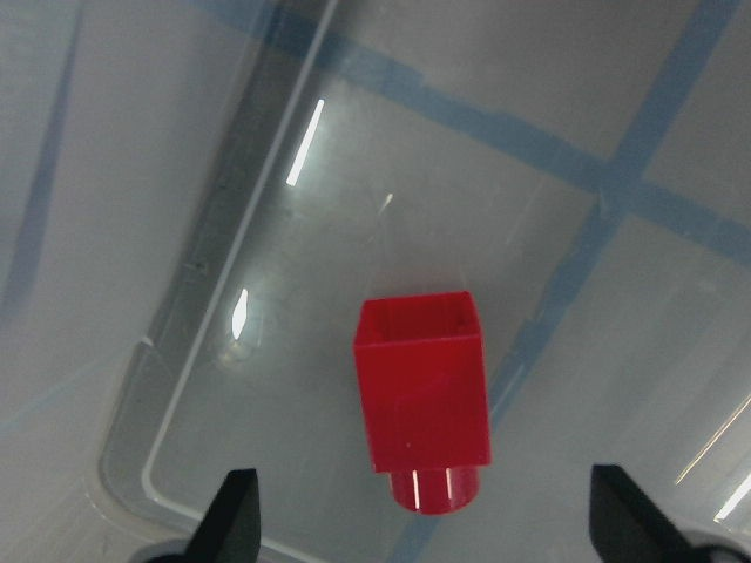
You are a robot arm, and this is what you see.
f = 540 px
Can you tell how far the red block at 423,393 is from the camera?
Maybe 5.2 inches.
